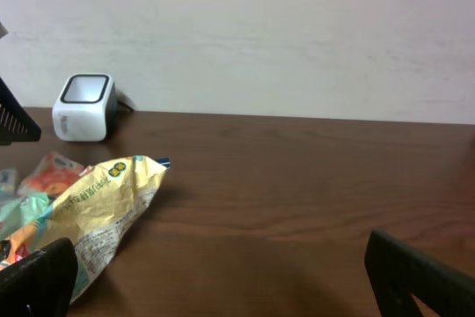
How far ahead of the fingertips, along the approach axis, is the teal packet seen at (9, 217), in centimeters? 15.5 cm
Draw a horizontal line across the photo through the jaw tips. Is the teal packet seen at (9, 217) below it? no
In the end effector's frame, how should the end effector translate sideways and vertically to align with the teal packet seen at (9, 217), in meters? left 0.203 m / down 0.098 m
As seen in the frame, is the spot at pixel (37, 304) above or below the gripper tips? below
